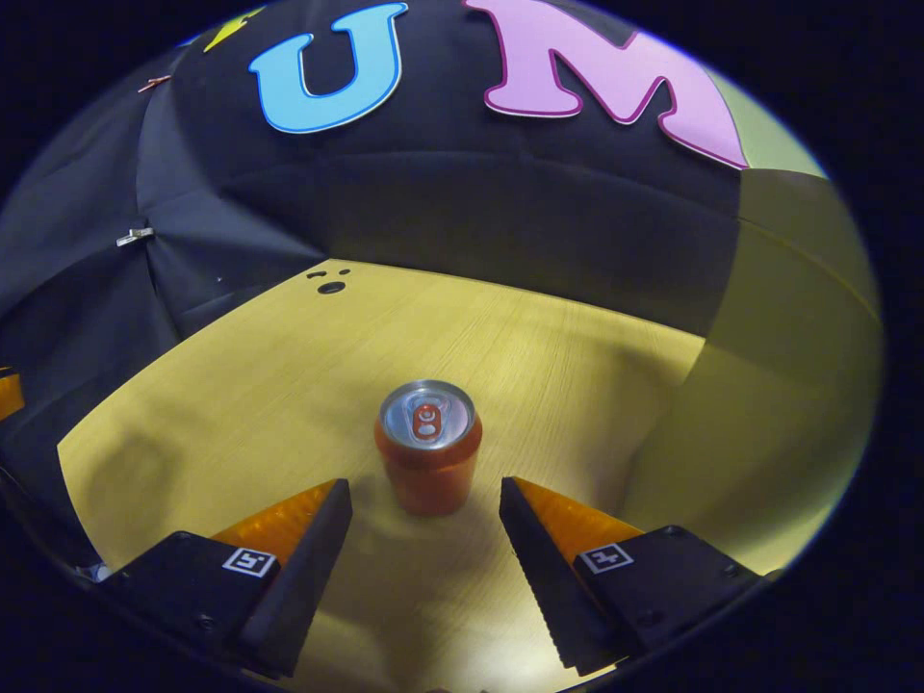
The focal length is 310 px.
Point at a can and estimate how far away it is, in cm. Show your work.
Position in the image: (427, 424)
Endpoints: (377, 447), (478, 447)
Span in pixels = 478 - 377 = 101 px
Real span ≈ 5.2 cm
Distance = focal length × real span / span in pixels = 310 × 5.2 / 101 = 16.0 cm
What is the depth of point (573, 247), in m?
0.362
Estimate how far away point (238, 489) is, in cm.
22.5
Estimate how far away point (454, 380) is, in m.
0.328
